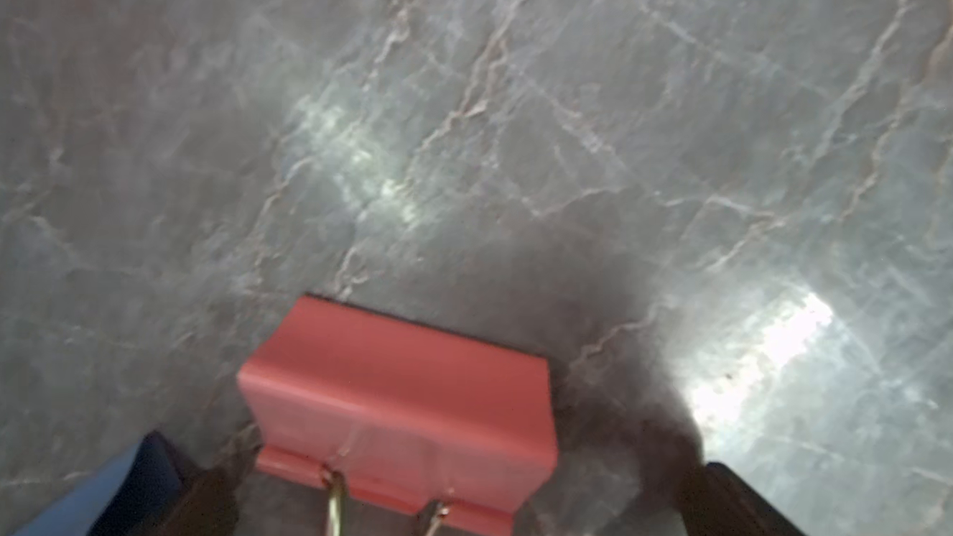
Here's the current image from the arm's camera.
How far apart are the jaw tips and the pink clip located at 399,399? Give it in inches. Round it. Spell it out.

One inch.

